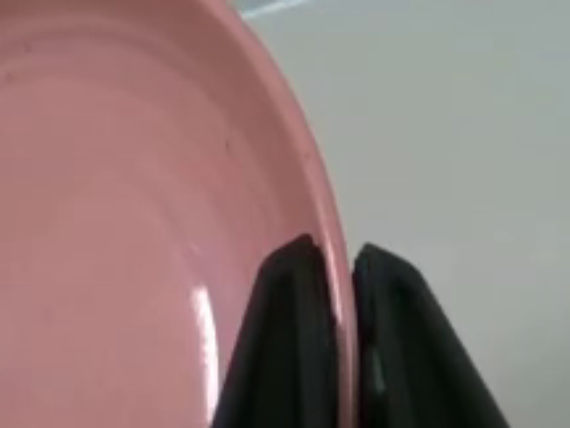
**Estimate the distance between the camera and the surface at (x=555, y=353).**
Around 29.5 centimetres.

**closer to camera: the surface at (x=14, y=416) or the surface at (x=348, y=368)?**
The surface at (x=348, y=368).

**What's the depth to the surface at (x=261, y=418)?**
Around 9.0 centimetres.

